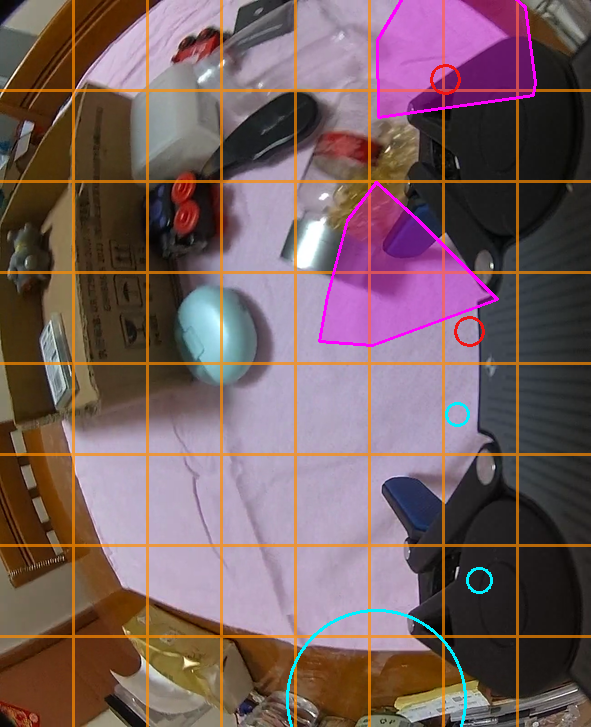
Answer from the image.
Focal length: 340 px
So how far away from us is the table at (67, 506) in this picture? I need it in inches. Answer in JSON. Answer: {"result_in": 15}
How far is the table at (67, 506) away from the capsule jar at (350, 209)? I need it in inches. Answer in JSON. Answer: {"result_in": 21}
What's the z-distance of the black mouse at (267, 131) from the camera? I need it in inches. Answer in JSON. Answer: {"result_in": 6}
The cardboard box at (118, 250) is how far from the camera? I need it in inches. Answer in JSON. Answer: {"result_in": 7}
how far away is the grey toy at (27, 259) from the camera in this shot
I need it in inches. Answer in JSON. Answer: {"result_in": 10}
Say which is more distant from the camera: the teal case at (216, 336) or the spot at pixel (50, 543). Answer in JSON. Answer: {"result": "spot at pixel (50, 543)"}
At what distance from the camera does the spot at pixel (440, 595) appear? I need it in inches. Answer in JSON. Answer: {"result_in": 3}
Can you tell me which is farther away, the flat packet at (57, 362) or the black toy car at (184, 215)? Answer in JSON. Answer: {"result": "flat packet"}
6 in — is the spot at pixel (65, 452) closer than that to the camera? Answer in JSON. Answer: {"result": false}
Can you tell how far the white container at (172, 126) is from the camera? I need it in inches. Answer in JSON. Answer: {"result_in": 6}
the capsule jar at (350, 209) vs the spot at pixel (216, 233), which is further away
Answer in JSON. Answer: {"result": "spot at pixel (216, 233)"}
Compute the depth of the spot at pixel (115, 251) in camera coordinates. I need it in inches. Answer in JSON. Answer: {"result_in": 7}
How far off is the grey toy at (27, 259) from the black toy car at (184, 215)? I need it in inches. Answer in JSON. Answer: {"result_in": 10}
